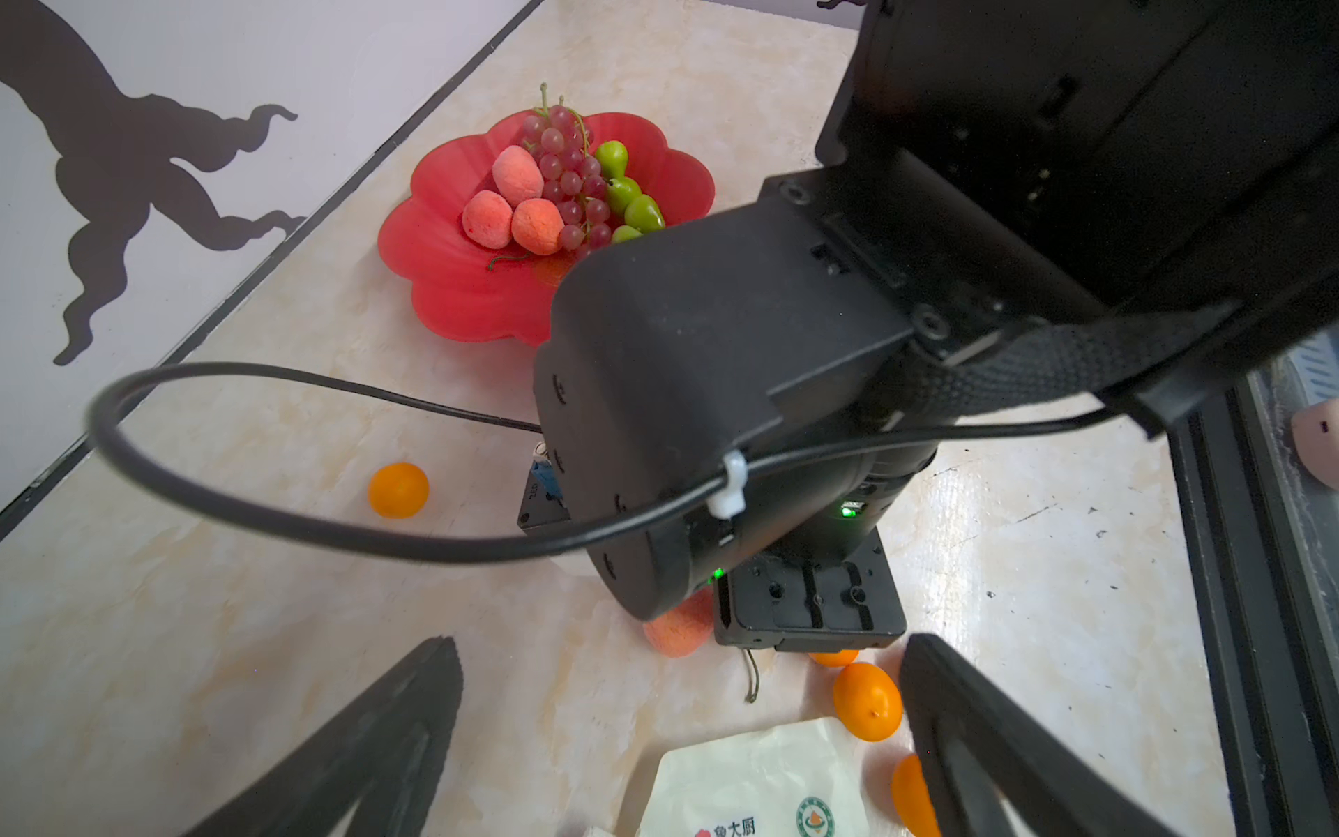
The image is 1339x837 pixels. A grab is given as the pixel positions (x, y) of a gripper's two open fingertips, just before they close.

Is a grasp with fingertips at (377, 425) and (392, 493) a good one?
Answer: No

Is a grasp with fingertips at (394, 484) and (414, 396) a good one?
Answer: No

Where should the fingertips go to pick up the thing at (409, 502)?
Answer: [[377, 536], [439, 462]]

